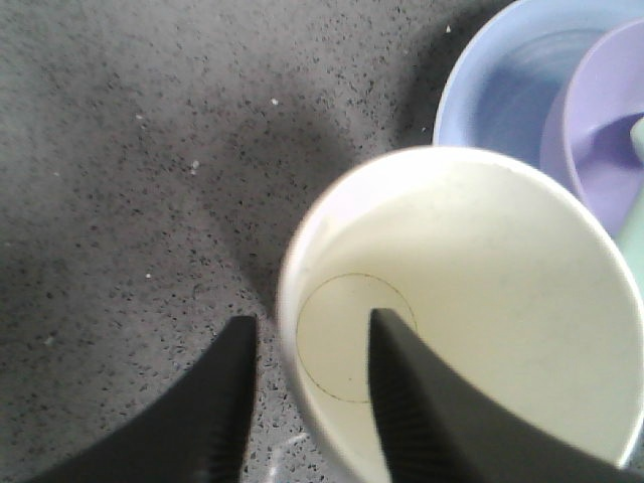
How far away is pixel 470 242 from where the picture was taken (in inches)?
5.92

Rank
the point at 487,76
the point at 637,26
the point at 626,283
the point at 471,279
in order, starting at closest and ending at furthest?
the point at 626,283 < the point at 471,279 < the point at 637,26 < the point at 487,76

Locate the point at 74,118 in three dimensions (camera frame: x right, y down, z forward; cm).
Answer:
(-11.6, -5.1, 24.7)

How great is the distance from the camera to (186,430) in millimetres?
76

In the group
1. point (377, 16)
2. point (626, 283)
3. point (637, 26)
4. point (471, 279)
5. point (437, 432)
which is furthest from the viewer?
point (377, 16)

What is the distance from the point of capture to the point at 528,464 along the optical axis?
0.199 ft

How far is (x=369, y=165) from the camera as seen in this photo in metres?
0.122

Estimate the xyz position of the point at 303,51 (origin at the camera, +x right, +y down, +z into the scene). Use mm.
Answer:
(-3, -92, 268)

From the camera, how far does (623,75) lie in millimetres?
251

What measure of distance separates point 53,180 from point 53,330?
0.071 metres

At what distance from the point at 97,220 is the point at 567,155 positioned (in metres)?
0.210

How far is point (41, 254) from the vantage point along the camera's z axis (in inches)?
9.04

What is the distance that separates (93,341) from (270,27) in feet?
0.598

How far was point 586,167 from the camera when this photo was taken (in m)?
0.259

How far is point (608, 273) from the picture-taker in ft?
0.410

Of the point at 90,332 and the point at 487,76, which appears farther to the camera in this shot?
the point at 487,76

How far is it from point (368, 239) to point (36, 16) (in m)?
0.214

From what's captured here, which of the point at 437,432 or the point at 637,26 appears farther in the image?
the point at 637,26

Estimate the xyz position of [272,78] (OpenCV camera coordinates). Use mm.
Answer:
(-20, -76, 263)

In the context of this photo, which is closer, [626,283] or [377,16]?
[626,283]

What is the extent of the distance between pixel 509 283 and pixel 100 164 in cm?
19.3

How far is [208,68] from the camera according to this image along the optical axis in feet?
0.854

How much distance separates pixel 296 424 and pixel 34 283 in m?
0.135
